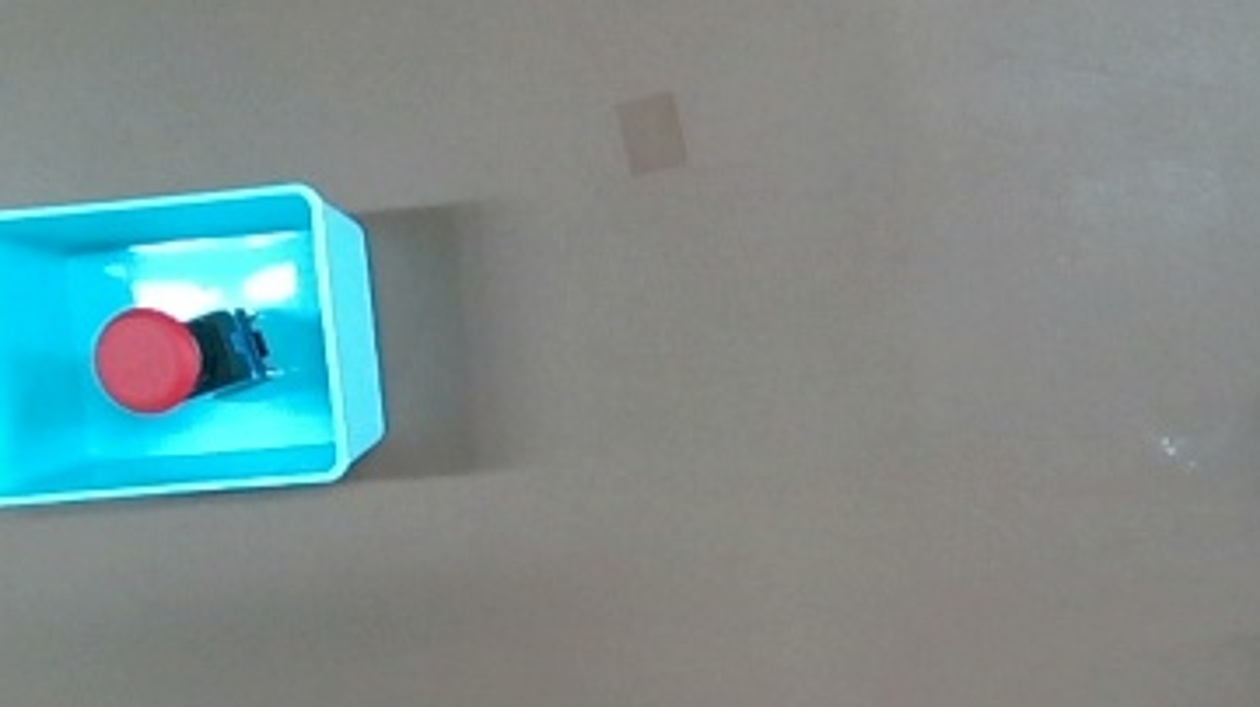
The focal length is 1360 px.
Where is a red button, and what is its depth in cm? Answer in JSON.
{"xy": [148, 351], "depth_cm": 48.8}
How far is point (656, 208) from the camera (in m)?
0.551
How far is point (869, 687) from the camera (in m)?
0.569
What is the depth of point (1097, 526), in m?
0.558
